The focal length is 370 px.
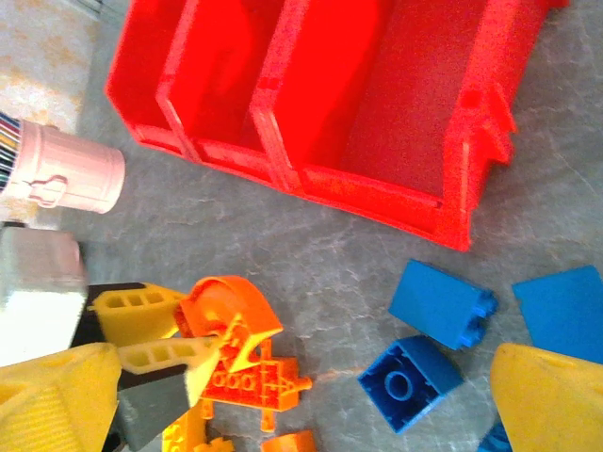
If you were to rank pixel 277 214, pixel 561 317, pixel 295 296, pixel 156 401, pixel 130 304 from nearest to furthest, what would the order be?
pixel 561 317 < pixel 156 401 < pixel 130 304 < pixel 295 296 < pixel 277 214

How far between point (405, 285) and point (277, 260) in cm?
12.5

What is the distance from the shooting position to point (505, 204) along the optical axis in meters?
0.20

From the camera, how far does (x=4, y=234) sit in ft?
0.46

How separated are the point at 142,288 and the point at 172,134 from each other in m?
0.16

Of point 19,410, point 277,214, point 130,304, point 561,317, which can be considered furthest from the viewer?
point 277,214

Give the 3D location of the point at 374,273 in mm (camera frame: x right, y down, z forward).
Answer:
(45, 33, 241)

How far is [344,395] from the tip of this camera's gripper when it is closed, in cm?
16.7

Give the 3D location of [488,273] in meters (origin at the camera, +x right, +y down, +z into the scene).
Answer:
(0.100, 0.028, 0.199)

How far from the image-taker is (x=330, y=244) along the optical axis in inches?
10.45

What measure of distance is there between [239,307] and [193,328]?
0.05 metres

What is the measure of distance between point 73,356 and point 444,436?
0.19 m

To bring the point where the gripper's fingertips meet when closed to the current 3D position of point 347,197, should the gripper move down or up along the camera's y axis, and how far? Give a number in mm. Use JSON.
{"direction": "up", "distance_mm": 50}

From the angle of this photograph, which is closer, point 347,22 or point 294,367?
point 347,22

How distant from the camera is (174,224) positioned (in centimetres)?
38.9

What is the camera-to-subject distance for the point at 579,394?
6.6 cm

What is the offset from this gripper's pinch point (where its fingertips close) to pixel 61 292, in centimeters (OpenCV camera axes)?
(-9.2, -0.9, 4.3)

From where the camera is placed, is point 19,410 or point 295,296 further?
point 295,296

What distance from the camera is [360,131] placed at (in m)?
0.26

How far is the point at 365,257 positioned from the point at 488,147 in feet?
0.35

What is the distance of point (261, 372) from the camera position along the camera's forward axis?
0.26 m

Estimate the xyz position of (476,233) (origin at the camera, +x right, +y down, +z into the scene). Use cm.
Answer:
(9.6, 0.6, 20.6)

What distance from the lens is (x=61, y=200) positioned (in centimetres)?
44.3

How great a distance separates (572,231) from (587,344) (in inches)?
2.34

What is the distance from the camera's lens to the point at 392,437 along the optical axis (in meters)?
0.22

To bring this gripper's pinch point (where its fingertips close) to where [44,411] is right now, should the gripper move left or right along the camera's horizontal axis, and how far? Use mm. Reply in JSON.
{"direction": "left", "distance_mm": 48}

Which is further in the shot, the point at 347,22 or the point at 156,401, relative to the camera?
the point at 347,22
